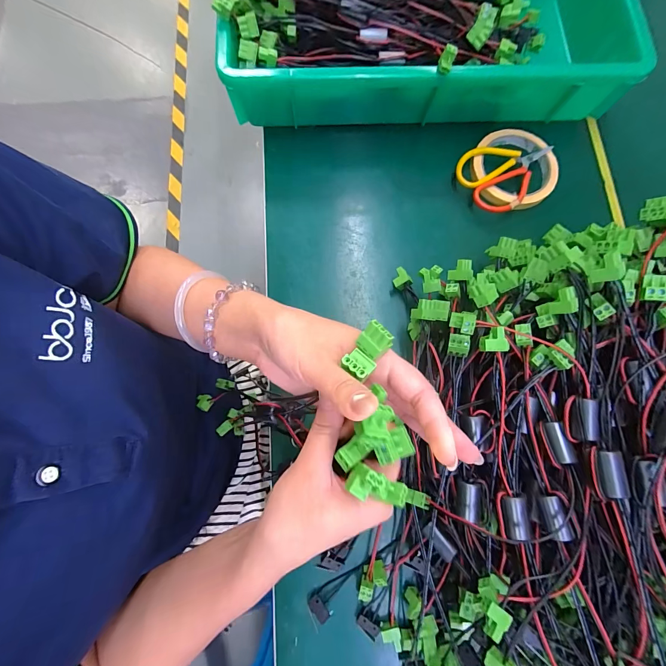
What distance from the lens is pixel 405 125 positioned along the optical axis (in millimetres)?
395

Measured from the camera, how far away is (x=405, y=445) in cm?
18.2

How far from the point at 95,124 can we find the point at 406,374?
1776 mm

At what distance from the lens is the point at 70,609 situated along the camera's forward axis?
0.616ft

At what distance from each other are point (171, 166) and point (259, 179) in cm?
38.4

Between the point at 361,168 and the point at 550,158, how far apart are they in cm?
21.6

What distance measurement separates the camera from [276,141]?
0.388 m

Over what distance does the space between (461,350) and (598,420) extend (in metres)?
0.097

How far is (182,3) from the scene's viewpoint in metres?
1.774

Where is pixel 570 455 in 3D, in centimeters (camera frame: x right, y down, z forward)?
(16.0, 8.2, 22.5)

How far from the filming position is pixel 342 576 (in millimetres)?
291

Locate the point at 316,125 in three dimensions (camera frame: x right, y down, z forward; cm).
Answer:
(-1.9, -24.5, 39.4)

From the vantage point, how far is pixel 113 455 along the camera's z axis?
0.215 metres

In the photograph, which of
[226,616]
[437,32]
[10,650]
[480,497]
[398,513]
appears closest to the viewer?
[10,650]

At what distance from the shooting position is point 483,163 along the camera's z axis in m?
0.383

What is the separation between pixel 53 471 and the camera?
188 mm

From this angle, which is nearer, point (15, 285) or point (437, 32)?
point (15, 285)

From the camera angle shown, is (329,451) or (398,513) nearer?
(329,451)

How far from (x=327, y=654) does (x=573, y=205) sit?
1.707 ft

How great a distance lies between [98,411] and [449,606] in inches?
11.94

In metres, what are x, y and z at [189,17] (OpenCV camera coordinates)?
(-0.732, -1.614, 1.704)

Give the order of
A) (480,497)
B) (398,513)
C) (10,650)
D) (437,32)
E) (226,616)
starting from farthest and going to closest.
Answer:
(437,32) → (398,513) → (480,497) → (226,616) → (10,650)

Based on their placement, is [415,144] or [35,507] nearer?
[35,507]
